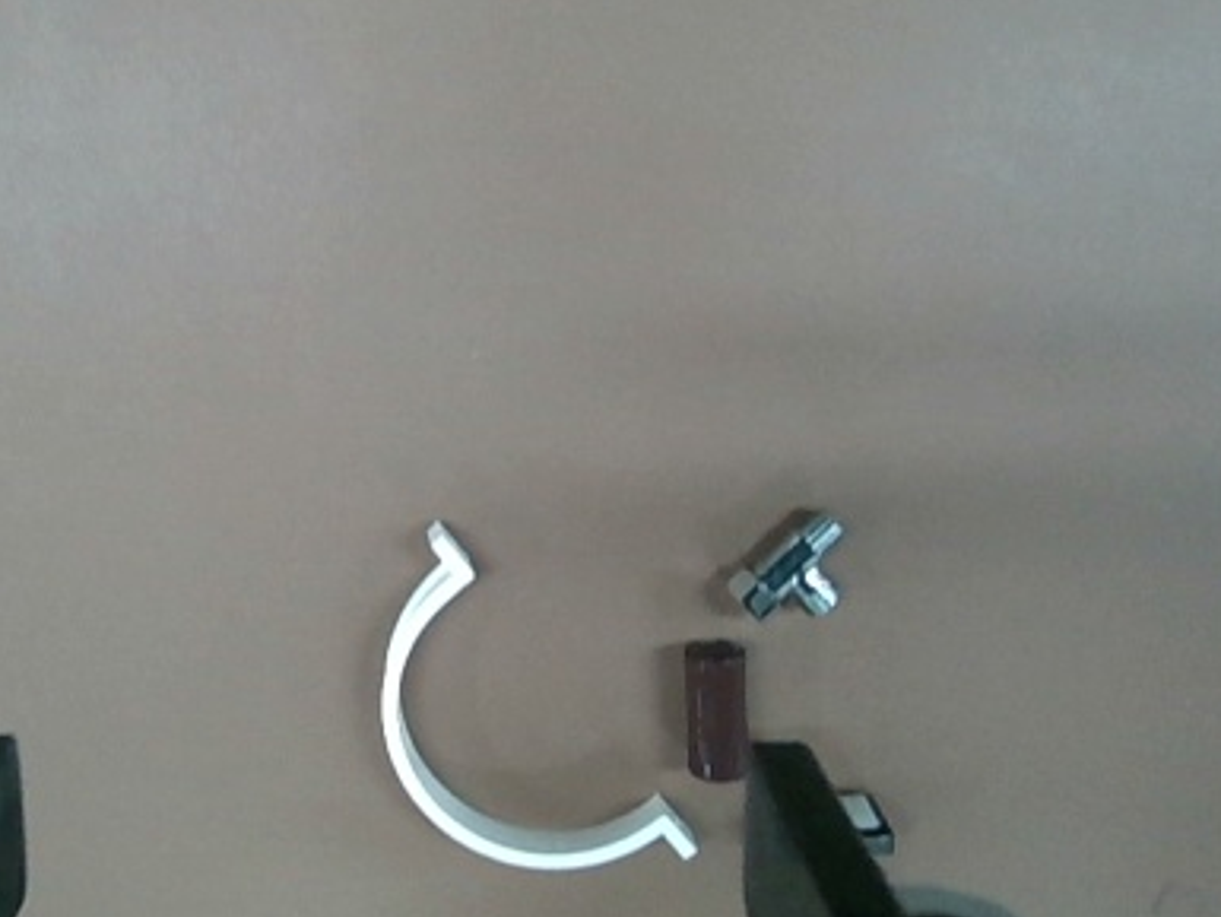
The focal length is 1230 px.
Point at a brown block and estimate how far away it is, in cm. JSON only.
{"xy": [711, 709], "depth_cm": 57.6}
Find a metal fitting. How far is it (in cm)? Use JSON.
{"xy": [794, 569], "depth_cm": 57.3}
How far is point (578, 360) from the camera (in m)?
0.58
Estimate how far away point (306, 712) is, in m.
0.60
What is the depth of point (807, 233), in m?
0.58
